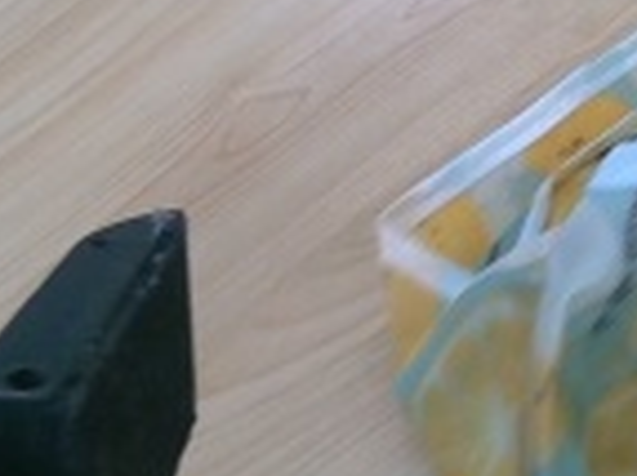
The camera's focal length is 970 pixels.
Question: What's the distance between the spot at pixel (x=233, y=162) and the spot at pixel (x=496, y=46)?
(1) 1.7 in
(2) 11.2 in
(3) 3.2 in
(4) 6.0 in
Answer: 3

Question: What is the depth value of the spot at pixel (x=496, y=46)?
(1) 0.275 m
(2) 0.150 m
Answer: 1

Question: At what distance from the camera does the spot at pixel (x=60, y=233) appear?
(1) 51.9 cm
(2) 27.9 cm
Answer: 2

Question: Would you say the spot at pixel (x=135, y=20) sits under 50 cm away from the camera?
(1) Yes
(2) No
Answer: 1

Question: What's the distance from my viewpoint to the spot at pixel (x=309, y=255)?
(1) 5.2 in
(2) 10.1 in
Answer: 2

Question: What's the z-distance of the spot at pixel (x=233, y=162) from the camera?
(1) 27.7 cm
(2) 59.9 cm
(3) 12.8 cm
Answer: 1

